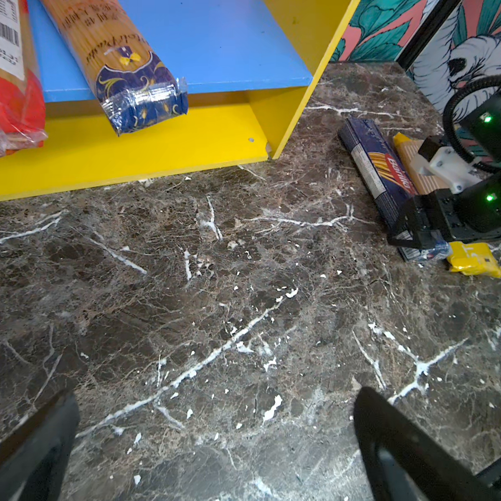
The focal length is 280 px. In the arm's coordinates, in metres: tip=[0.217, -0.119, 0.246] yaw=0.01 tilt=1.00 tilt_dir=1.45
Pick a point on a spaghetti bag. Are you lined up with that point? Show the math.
Spaghetti bag: pixel (134, 86)
Spot straight below the gripper: (168, 412)
Gap right in the picture ≈ -0.056 m
Gap up in the picture ≈ 0.226 m
Picture right, in the arm's axes = (cos(yaw), sin(yaw)) = (cos(0.01), sin(0.01)) = (1.000, 0.010)
Picture up, in the arm's axes = (-sin(yaw), cos(yaw)) = (-0.010, 1.000)
Move = gap right · picture right + gap up · picture up = -0.056 · (1.000, 0.010) + 0.226 · (-0.010, 1.000) = (-0.058, 0.225) m
New position = tip + move = (0.217, -0.119) + (-0.058, 0.225) = (0.159, 0.106) m
Distance to move = √((-0.058)² + 0.225²) = 0.232 m
Lined up (within 0.02 m)? 0.232 ≥ 0.02, so no
